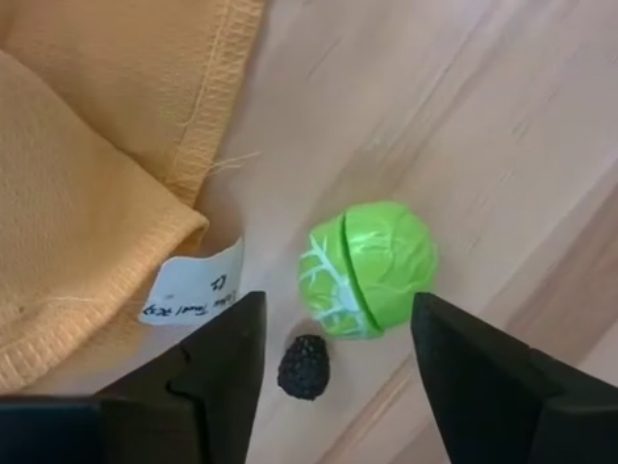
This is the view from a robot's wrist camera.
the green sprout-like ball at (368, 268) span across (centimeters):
5.1
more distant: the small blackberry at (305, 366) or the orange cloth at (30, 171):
small blackberry
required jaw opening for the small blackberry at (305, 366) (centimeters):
2.3
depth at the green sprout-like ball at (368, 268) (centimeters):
14.1
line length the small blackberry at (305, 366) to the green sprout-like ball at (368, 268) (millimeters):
64
